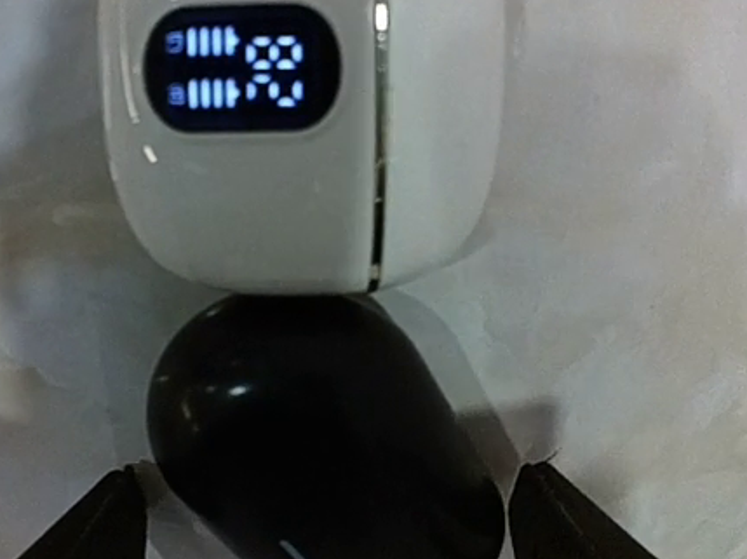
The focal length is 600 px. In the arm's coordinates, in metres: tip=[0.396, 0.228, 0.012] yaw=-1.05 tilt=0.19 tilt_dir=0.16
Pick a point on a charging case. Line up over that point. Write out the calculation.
Charging case: pixel (302, 2)
Spot straight below the gripper: (328, 502)
Gap right in the image ≈ -0.003 m
Gap up in the image ≈ 0.079 m
Image right, in the arm's axes = (cos(yaw), sin(yaw)) = (cos(-1.05), sin(-1.05)) = (0.498, -0.867)
Image up, in the arm's axes = (-sin(yaw), cos(yaw)) = (0.867, 0.498)
Move = gap right × image right + gap up × image up = -0.003 × (0.498, -0.867) + 0.079 × (0.867, 0.498) = (0.067, 0.042) m
New position = tip + move = (0.396, 0.228) + (0.067, 0.042) = (0.463, 0.270) m
Length of the move = √(0.067² + 0.042²) = 0.079 m
Lined up to begin with (within 0.02 m)? 0.079 ≥ 0.02, so no
